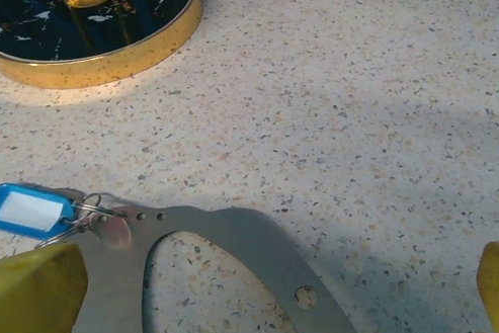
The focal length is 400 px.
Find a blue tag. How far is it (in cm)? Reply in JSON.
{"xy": [24, 210], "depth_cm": 18.5}
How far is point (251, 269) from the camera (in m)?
0.164
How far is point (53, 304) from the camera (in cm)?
8.3
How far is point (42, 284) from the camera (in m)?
0.079
